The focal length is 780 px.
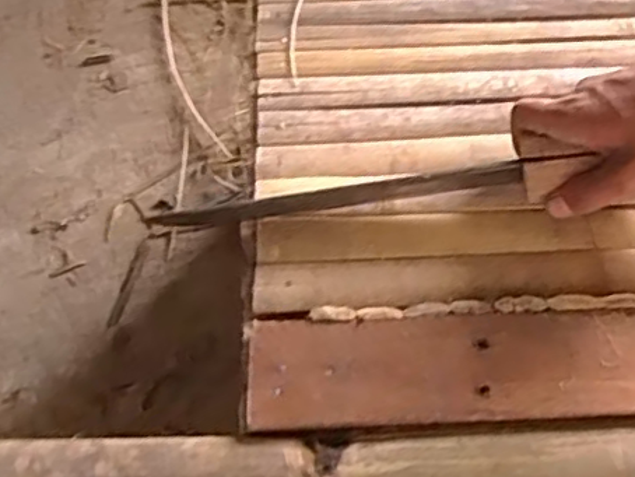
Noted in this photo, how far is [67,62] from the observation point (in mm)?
1121

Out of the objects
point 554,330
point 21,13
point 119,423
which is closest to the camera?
point 554,330

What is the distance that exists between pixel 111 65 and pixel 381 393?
31.84 inches

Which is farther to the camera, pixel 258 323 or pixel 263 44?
pixel 263 44

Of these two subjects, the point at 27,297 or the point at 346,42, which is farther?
the point at 27,297

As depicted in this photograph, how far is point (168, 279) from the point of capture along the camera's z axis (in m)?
0.983

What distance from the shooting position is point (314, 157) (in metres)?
0.523

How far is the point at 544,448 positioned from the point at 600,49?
274mm

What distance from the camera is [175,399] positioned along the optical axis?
36.78 inches

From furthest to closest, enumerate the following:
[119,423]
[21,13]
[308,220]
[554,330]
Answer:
[21,13], [119,423], [308,220], [554,330]

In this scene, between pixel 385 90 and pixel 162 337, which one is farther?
pixel 162 337

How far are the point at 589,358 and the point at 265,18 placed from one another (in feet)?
1.059

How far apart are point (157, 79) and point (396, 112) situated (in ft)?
2.136

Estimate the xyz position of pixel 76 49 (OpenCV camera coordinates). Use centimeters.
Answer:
(-34.6, -27.3, 112.7)

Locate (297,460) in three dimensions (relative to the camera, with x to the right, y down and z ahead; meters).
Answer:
(-0.010, 0.121, 0.450)

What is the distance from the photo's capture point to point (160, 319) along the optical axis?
0.970 m

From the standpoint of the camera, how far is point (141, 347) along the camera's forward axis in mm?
959

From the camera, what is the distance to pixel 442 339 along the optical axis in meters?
0.463

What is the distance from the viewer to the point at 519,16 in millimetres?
544

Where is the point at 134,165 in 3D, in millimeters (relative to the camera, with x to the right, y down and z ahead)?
(-239, -98, 1048)

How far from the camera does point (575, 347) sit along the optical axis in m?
0.450

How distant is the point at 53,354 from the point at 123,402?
10.5 cm

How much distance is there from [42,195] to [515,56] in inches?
28.14
